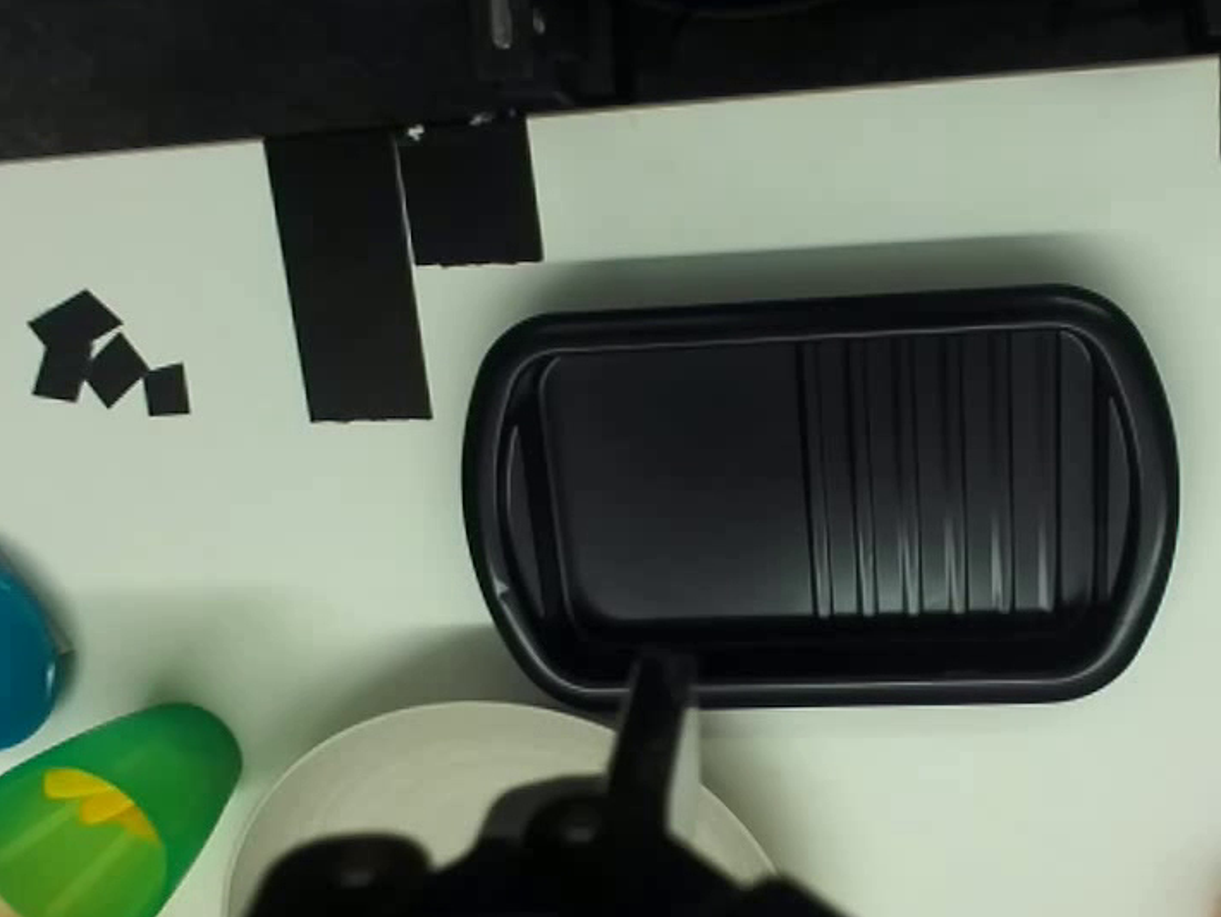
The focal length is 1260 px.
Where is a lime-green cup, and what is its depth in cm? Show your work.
Position in the image: (97, 818)
Edge pixels: (74, 736), (160, 908)
Apparent span = sqrt((160 - 74)**2 + (908 - 736)**2) = 192 px
Real span ~ 7.4 cm
Depth = focal length * real span / apparent span = 1260 * 7.4 / 192 = 48.6 cm
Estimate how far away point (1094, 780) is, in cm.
50.5
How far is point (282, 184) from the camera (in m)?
0.47
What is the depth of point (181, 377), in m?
0.49
